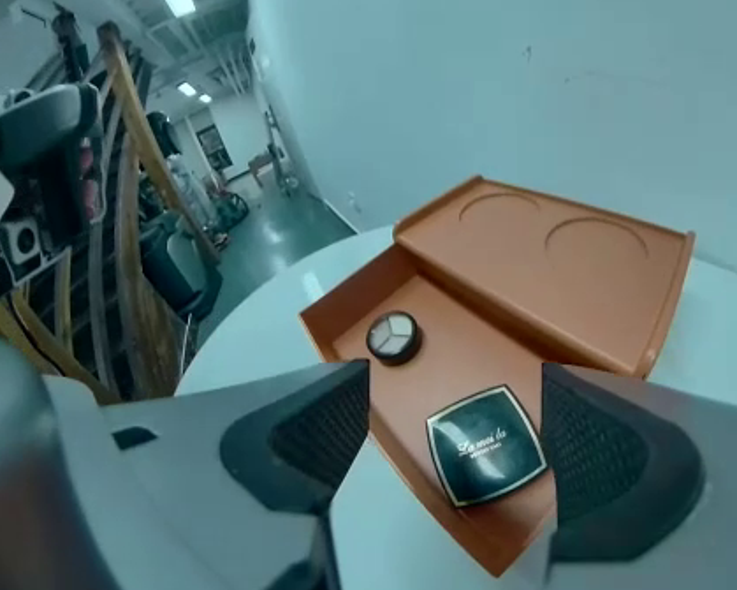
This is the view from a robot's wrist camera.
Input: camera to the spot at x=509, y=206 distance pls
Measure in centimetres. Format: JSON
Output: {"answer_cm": 22.9}
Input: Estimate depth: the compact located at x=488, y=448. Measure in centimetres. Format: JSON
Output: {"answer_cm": 14.6}
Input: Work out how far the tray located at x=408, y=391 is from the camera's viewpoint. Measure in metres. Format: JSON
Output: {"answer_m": 0.222}
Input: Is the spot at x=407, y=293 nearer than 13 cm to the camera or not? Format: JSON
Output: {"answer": false}
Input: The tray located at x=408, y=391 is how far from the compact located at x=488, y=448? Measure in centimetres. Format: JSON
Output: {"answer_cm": 8.5}
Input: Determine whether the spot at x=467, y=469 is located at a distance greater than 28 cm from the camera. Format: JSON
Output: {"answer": false}
